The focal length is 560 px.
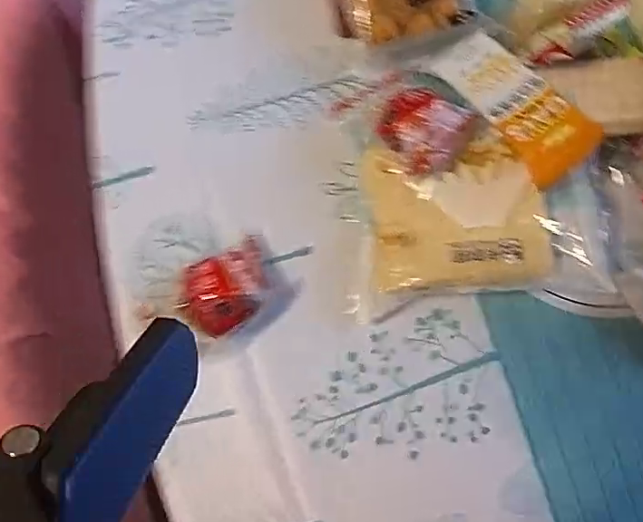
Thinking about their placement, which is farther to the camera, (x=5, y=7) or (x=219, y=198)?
(x=5, y=7)

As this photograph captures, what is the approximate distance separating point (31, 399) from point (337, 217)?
38.6 cm

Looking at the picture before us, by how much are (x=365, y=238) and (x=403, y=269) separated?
4.4cm

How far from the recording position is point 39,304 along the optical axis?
555 millimetres

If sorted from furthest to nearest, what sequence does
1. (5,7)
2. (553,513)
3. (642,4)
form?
(5,7), (642,4), (553,513)

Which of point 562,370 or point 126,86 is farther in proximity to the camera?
point 126,86

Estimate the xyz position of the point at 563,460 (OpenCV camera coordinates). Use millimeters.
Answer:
(143, 129, 308)

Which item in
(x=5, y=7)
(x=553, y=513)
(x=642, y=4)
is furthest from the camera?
(x=5, y=7)

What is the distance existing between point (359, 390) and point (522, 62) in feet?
0.804

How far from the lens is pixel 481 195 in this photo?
32.0 cm

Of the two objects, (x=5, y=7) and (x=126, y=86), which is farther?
(x=5, y=7)

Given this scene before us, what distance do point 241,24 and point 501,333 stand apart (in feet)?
0.969

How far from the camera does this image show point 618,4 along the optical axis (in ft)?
1.054

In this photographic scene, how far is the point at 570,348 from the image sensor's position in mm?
325

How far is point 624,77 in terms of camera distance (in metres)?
0.332

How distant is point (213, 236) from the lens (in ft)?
1.186

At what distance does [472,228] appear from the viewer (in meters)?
0.315

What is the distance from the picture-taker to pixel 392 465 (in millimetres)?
318

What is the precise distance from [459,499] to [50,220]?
523mm

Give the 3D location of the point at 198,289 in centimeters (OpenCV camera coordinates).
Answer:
(-7.3, 1.8, 32.6)

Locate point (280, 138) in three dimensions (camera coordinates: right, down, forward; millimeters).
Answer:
(-29, -83, 376)

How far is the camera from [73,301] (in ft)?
2.002

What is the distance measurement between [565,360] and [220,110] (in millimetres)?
288
